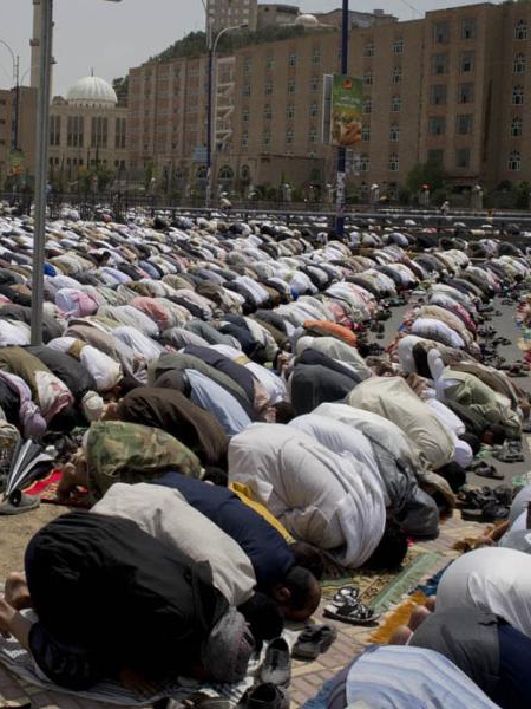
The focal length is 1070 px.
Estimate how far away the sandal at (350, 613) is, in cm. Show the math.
Edge pixels: (323, 610), (379, 617)
Real size ≈ 29.9 cm
Size in the image = sqrt((379 - 323)^2 + (617 - 610)^2) = 56 px
Distance from the camera = focal length * real size / size in the image = 1070 * 29.9 / 56 = 571.3 cm
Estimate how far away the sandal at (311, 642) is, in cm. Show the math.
Edge pixels: (328, 624), (297, 659)
Real size ≈ 22.8 cm
Size in the image = sqrt((328 - 297)^2 + (659 - 624)^2) = 47 px
Distance from the camera = focal length * real size / size in the image = 1070 * 22.8 / 47 = 519.1 cm
